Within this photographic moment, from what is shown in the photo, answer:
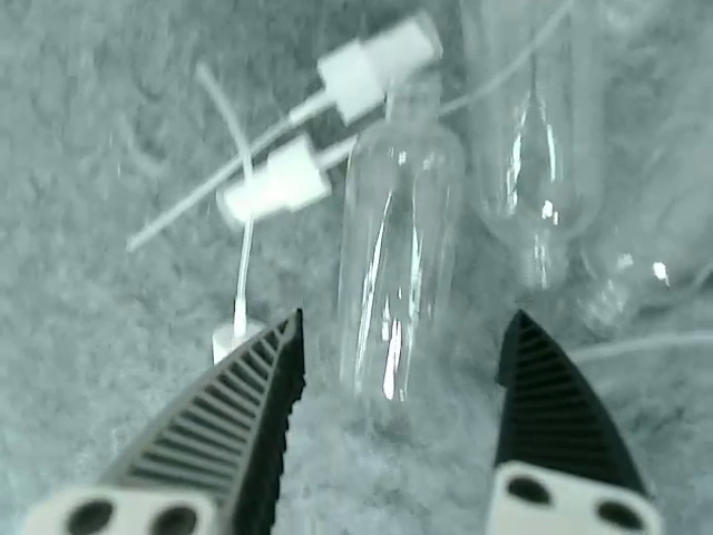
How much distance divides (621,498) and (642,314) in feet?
0.47

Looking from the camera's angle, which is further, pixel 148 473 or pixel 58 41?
pixel 58 41

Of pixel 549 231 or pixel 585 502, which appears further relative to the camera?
pixel 549 231

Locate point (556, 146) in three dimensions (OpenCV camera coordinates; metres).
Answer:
(0.069, -0.039, 0.167)

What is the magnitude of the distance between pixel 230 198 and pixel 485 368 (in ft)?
0.39

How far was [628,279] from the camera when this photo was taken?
18.7cm

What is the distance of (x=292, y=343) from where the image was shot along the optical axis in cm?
12.5

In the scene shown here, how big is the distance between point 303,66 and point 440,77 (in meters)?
0.04

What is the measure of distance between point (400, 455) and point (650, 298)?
0.12 metres

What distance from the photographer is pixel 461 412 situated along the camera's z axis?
0.21 metres

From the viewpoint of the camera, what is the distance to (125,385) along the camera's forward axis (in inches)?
8.47

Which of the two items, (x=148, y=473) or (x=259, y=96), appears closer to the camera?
(x=148, y=473)

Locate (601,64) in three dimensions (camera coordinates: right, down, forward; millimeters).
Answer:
(80, -63, 159)

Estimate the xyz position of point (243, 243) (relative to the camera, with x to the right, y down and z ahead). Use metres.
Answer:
(-0.038, -0.008, 0.188)

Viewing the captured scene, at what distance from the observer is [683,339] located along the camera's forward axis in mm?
196

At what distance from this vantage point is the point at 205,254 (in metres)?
0.19

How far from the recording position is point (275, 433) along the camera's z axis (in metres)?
0.10

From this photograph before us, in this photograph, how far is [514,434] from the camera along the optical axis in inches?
3.46

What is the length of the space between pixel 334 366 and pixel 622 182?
0.12 m

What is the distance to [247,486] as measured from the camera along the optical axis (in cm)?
8.3

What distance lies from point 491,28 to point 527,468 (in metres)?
0.13
